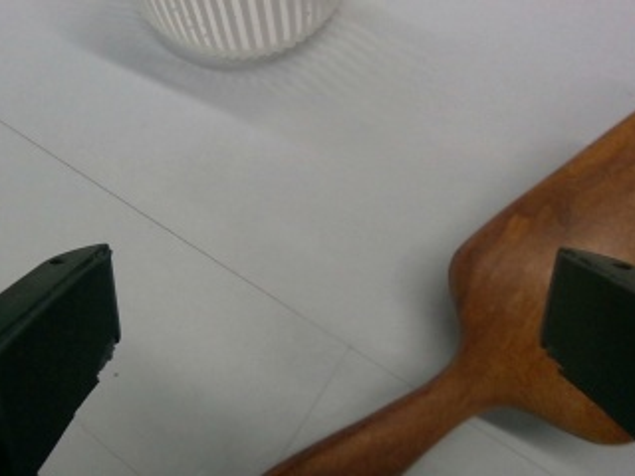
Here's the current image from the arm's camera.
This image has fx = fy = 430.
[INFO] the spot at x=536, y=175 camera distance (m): 0.207
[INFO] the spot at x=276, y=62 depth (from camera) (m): 0.234
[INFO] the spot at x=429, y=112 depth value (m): 0.220
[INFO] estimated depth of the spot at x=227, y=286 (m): 0.197
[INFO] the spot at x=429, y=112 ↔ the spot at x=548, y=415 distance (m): 0.143
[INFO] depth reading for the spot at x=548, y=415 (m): 0.149
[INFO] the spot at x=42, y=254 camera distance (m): 0.207
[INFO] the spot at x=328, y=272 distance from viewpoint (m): 0.197
